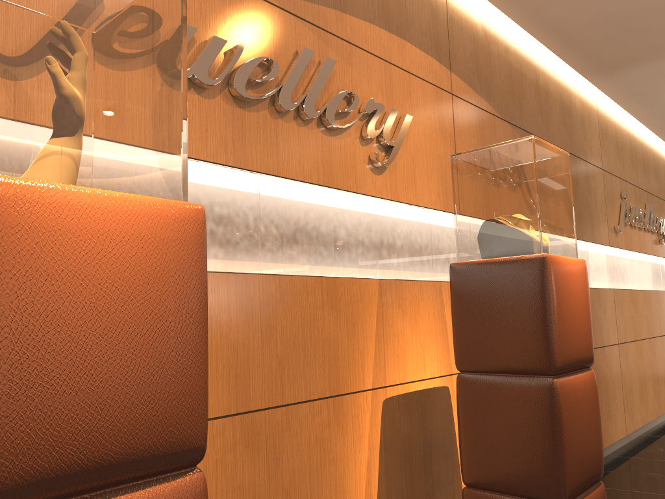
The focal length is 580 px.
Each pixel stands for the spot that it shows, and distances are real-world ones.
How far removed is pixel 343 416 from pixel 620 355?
12.8 feet

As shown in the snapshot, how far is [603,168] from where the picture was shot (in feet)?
18.3

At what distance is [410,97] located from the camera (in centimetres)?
316

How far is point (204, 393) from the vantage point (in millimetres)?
1054

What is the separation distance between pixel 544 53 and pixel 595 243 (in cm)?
174

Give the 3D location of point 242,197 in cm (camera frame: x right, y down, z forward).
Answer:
(-35, -20, 222)

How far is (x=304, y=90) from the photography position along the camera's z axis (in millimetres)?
2536

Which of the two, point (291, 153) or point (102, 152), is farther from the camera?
point (291, 153)

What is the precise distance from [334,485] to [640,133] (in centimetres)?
613

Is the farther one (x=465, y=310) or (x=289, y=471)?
(x=465, y=310)

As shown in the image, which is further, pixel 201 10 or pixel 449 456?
pixel 449 456

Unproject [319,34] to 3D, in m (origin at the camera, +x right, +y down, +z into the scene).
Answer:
(-0.06, -0.99, 2.65)

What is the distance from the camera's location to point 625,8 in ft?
13.0

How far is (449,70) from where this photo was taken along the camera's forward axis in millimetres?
3516

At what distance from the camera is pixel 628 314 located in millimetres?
5684

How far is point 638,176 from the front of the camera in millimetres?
6506

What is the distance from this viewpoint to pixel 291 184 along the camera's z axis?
7.95ft

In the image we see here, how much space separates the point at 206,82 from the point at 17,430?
1.54 meters

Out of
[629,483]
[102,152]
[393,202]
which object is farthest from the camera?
[629,483]

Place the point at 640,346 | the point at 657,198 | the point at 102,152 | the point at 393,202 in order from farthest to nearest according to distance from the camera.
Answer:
1. the point at 657,198
2. the point at 640,346
3. the point at 393,202
4. the point at 102,152

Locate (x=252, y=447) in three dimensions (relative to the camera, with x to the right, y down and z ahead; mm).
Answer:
(-293, 732, 2124)

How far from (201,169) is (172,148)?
101 cm

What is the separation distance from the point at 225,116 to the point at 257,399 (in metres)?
1.08
